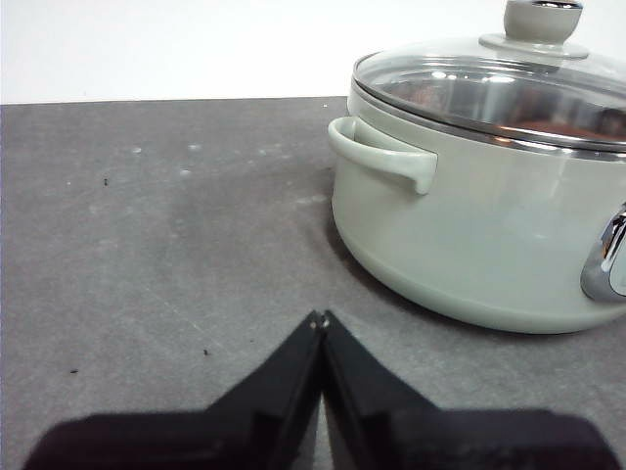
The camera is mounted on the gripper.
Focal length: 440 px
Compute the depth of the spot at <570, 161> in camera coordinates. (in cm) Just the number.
21.5
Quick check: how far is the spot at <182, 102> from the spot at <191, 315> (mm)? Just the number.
484
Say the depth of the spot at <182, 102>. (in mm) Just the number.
684
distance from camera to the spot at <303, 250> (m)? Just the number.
0.368
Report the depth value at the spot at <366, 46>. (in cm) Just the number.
75.4
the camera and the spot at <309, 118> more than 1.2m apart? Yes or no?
no
